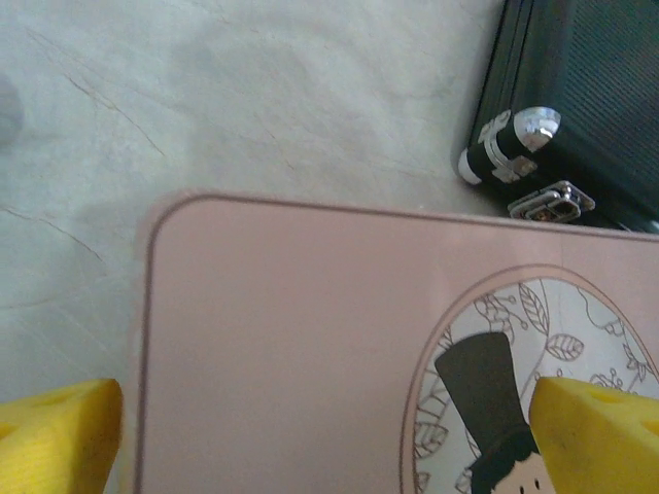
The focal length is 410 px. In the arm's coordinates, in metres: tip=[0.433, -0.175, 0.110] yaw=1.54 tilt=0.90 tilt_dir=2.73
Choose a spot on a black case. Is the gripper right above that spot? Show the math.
Black case: pixel (563, 146)
Where the gripper would land: (326, 401)
Offset right in the image ≈ 0.136 m
Offset up in the image ≈ 0.116 m
Image right, in the arm's axes = (cos(yaw), sin(yaw)) = (cos(1.54), sin(1.54)) = (0.031, 1.000)
Image up, in the arm's axes = (-sin(yaw), cos(yaw)) = (-1.000, 0.031)
Move = offset right × image right + offset up × image up = 0.136 × (0.031, 1.000) + 0.116 × (-1.000, 0.031) = (-0.112, 0.140) m
Target = tip + move = (0.433, -0.175) + (-0.112, 0.140) = (0.321, -0.035) m
Distance to move = √((-0.112)² + 0.140²) = 0.179 m
Lined up (within 0.02 m)? 0.179 ≥ 0.02, so no
